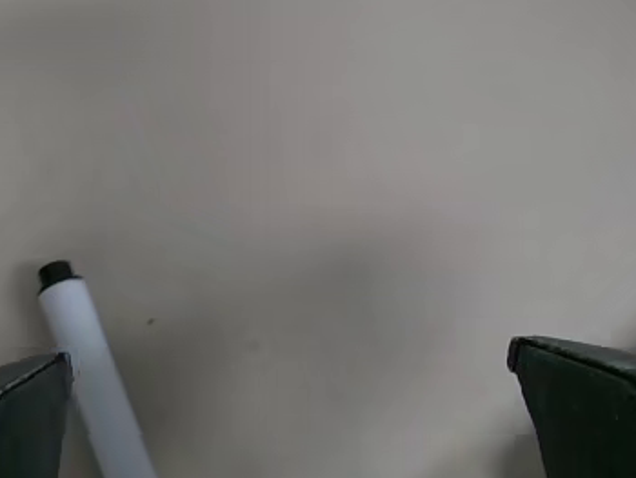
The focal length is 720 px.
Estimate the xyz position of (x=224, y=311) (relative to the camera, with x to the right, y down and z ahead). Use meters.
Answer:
(-0.020, 0.015, 0.150)

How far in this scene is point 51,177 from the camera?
15.2 centimetres

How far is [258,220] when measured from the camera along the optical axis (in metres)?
0.16

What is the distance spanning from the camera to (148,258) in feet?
0.49

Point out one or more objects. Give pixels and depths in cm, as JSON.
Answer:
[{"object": "black-capped marker", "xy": [124, 462], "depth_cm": 13.0}]

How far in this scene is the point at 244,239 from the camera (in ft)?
0.52

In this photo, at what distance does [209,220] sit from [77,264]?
30 mm

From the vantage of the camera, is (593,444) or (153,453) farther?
(153,453)

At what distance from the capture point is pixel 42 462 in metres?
0.08

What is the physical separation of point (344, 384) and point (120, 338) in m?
0.05

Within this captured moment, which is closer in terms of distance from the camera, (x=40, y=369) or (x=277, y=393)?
(x=40, y=369)

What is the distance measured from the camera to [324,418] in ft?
0.48

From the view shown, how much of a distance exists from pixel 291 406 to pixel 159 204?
5.2cm

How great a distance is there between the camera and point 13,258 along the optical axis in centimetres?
14.3

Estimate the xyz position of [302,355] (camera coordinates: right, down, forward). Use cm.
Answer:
(-0.3, 2.5, 15.1)

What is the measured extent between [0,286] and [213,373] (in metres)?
0.05

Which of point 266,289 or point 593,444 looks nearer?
point 593,444

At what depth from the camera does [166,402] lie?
0.14 meters
